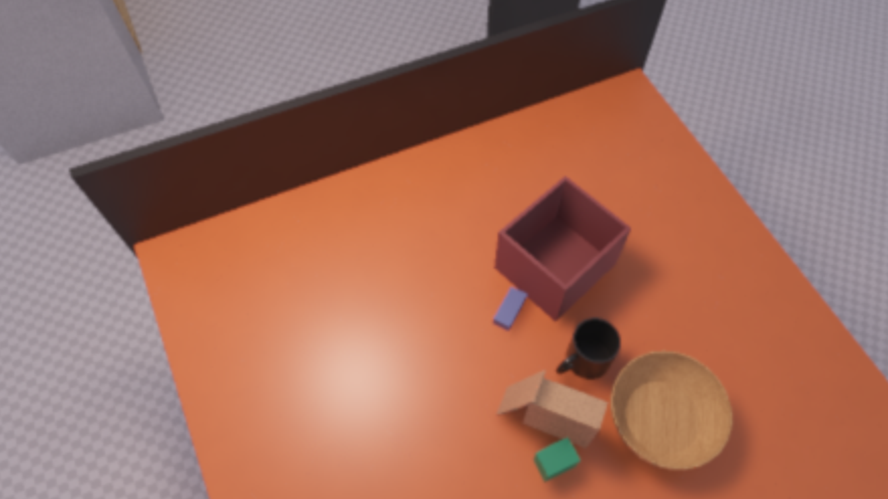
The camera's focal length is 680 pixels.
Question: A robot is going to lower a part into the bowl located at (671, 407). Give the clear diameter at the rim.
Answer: 7.4 in

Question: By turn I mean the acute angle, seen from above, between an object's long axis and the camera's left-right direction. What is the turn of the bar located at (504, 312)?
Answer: 61 deg

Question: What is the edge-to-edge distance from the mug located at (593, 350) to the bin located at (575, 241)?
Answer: 1.8 in

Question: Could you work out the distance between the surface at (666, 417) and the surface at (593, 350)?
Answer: 6.4 in

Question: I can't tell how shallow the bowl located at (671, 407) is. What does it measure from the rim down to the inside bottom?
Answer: 2.1 in

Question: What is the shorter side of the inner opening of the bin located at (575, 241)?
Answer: 5.4 in

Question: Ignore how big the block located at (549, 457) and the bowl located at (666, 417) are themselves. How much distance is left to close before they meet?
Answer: 2.9 in

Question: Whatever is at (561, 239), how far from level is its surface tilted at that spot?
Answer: 1 deg

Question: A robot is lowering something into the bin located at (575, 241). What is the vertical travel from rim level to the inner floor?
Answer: 4.7 in

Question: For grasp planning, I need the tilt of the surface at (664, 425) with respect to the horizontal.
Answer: 0 deg

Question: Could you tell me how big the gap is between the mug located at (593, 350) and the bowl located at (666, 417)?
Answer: 0.8 in

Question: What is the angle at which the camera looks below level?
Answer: 60 deg

